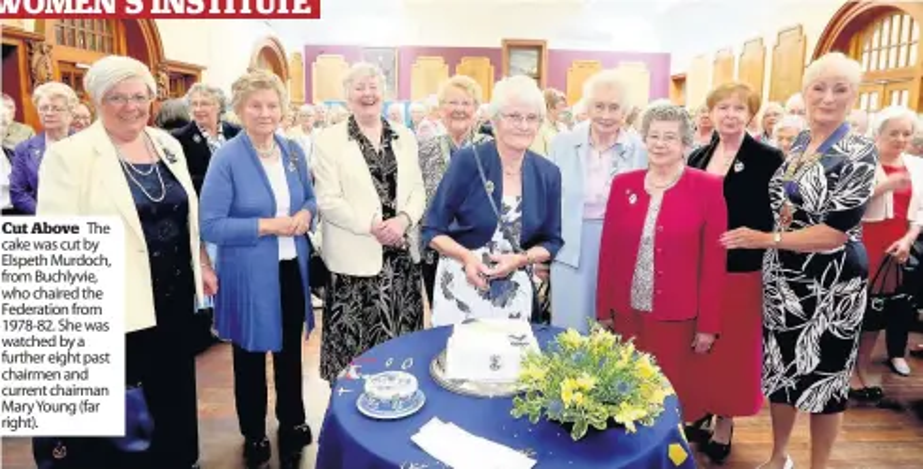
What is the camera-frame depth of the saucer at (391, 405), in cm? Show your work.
Edges: (355, 405), (425, 402)
Physical span across the view ~ 16.7 cm
Span in pixels = sqrt((425 - 355)**2 + (405 - 402)**2) = 70 px
Focal length ~ 600 px
Depth = focal length * physical span / span in pixels = 600 * 16.7 / 70 = 143.1 cm
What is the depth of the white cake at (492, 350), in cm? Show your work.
Edges: (445, 349), (539, 349)
Physical span across the view ~ 24.4 cm
Span in pixels = 539 - 445 = 94 px
Depth = focal length * physical span / span in pixels = 600 * 24.4 / 94 = 155.7 cm
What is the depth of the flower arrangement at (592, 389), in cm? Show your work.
Edges: (517, 394), (674, 393)
Physical span across the view ~ 34.7 cm
Span in pixels = sqrt((674 - 517)**2 + (394 - 393)**2) = 157 px
Depth = focal length * physical span / span in pixels = 600 * 34.7 / 157 = 132.6 cm
